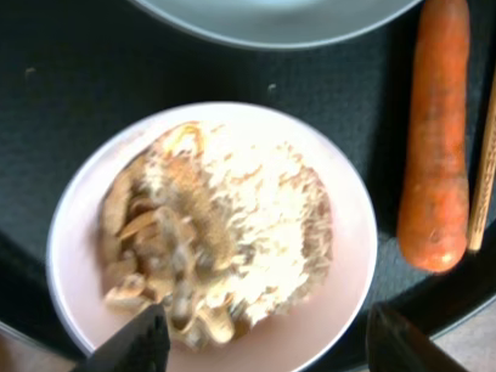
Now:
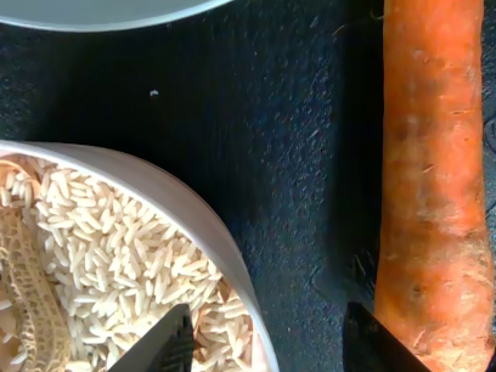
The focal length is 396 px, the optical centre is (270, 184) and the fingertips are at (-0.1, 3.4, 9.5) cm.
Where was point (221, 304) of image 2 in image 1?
[318, 220]
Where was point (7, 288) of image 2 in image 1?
[184, 211]
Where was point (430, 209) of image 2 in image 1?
[441, 159]
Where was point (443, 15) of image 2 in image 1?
[452, 55]
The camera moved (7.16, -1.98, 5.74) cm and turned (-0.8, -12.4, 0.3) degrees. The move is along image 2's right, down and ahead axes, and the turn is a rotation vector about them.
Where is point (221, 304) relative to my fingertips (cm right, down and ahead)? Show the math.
Same point in image 1: (318, 220)
Lens distortion: small
Without the rotation = (318, 220) rotated by (0.8, 12.4, -0.3) degrees = (409, 216)
Shift in x = 409 - 221 = 188 px
Pixels from centre = 409 - 270 = 139 px
Depth = (focal length * move right - pixels from centre * move ahead) / shift = (396 * 7.16 - 139 * 5.74) / 188 = (2835.36 - 797.86) / 188 = 2037.5 / 188 = 10.8 cm
Right of the camera = (x - centre x) * depth / focal length = (221 - 270) * 10.8 / 396 = -1.3 cm
Down from the camera = (y - centre y) * depth / focal length = (304 - 184) * 10.8 / 396 = 3.3 cm
From the fingertips = (right, down, depth) - fingertips = (-1.3, 3.3, 10.8) - (-0.1, 3.4, 9.5) = (-1.2, -0.1, 1.3) cm
Between the fingers? maybe
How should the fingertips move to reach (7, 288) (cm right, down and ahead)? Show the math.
Same point in image 1: (184, 211)
Lens distortion: small
Without the rotation = (184, 211) rotated by (0.8, 12.4, -0.3) degrees = (271, 205)
Shift in x = 271 - 7 = 264 px
Pixels from centre = 271 - 270 = 1 px
Depth = (focal length * move right - pixels from centre * move ahead) / shift = (396 * 7.16 - 1 * 5.74) / 264 = (2835.36 - 5.74) / 264 = 2829.62 / 264 = 10.7 cm
Right of the camera = (x - centre x) * depth / focal length = (7 - 270) * 10.7 / 396 = -7.1 cm
Down from the camera = (y - centre y) * depth / focal length = (288 - 184) * 10.7 / 396 = 2.8 cm
From the fingertips = (right, down, depth) - fingertips = (-7.1, 2.8, 10.7) - (-0.1, 3.4, 9.5) = (-7.0, -0.6, 1.2) cm
Between the fingers? no
